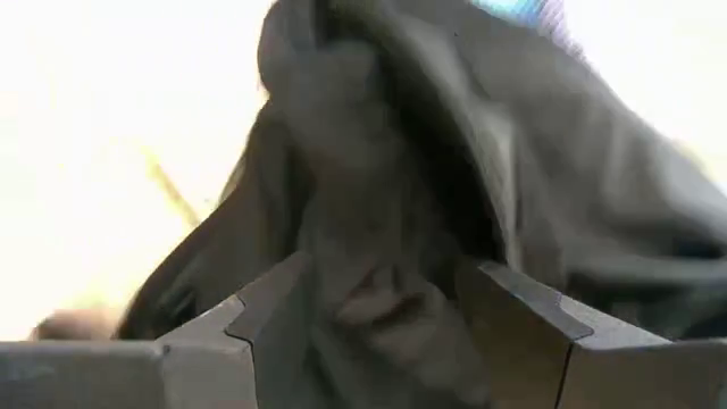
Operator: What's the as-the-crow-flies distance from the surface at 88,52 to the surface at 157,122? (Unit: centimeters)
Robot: Roughly 6.9 centimeters.
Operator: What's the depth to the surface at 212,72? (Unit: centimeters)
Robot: It's 28.1 centimeters away.
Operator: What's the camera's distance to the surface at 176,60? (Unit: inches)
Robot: Close to 10.8 inches.
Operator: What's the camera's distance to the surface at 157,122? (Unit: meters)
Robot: The surface at 157,122 sits about 0.260 meters away.
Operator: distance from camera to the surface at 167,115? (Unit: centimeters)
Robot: I'd say 26.3 centimeters.
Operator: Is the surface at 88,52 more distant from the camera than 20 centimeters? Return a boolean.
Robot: True
